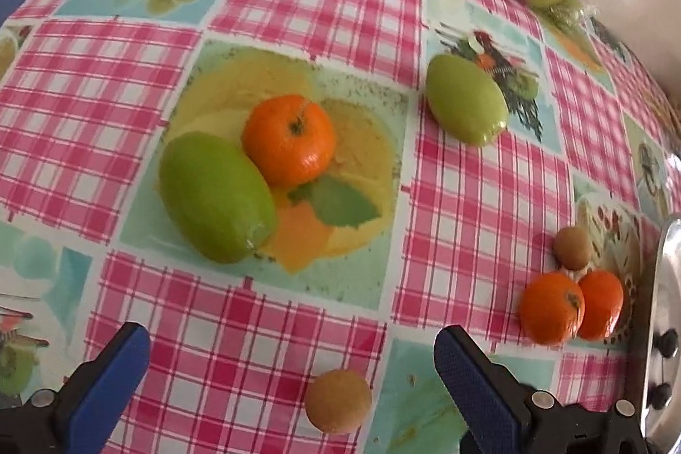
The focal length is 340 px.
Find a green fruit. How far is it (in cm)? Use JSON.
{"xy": [214, 193], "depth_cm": 11.1}
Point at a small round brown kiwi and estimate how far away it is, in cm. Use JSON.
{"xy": [337, 397], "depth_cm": 10.8}
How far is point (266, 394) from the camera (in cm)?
12.4
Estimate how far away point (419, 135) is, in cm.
16.3
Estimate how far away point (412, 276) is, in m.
0.14
